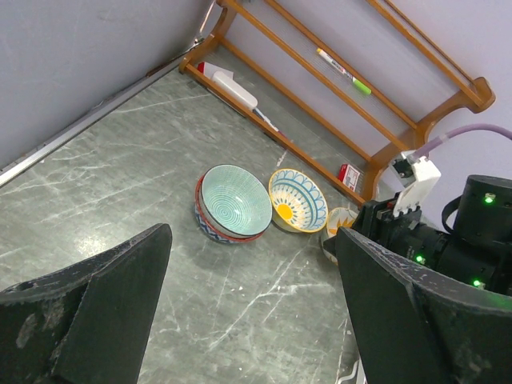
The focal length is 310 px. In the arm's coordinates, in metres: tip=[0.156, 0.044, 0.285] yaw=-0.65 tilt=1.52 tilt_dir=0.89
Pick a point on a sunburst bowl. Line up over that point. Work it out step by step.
Sunburst bowl: pixel (299, 203)
Going straight down, the gripper lands at: (121, 339)
Error right in the image: about 0.246 m
Error up in the image: about 0.260 m
Image right, in the arm's axes = (cos(yaw), sin(yaw)) = (cos(-0.65), sin(-0.65)) = (0.796, -0.605)
Image up, in the arm's axes = (-sin(yaw), cos(yaw)) = (0.605, 0.796)
Move = error right * image right + error up * image up = 0.246 * (0.796, -0.605) + 0.260 * (0.605, 0.796) = (0.353, 0.058) m
New position = tip + move = (0.156, 0.044) + (0.353, 0.058) = (0.509, 0.102) m
Distance to move = sqrt(0.353^2 + 0.058^2) = 0.358 m
Lined up before the move (within 0.02 m)? 0.358 >= 0.02, so no
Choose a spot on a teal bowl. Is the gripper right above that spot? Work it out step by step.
Teal bowl: pixel (237, 202)
Going straight down, the gripper lands at: (121, 339)
Error right in the image: about 0.106 m
Error up in the image: about 0.195 m
Image right, in the arm's axes = (cos(yaw), sin(yaw)) = (cos(-0.65), sin(-0.65)) = (0.796, -0.605)
Image up, in the arm's axes = (-sin(yaw), cos(yaw)) = (0.605, 0.796)
Move = error right * image right + error up * image up = 0.106 * (0.796, -0.605) + 0.195 * (0.605, 0.796) = (0.202, 0.091) m
New position = tip + move = (0.156, 0.044) + (0.202, 0.091) = (0.358, 0.135) m
Distance to move = sqrt(0.202^2 + 0.091^2) = 0.222 m
Lined up (within 0.02 m)? 0.222 >= 0.02, so no
